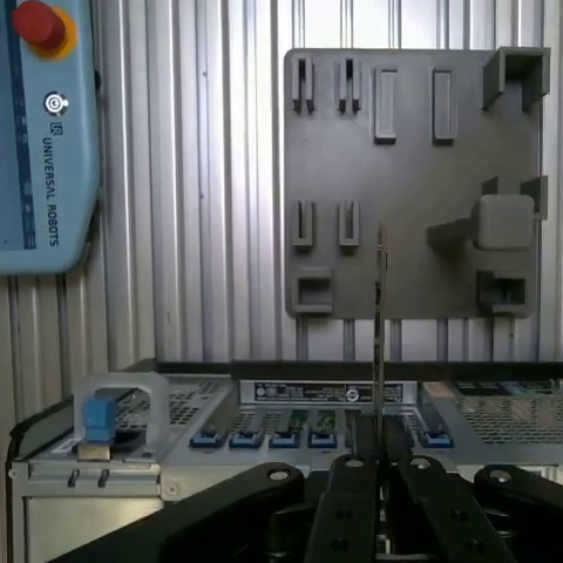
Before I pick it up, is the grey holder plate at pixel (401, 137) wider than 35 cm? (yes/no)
no
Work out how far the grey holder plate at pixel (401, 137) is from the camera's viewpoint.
Estimated at 37.2 cm.
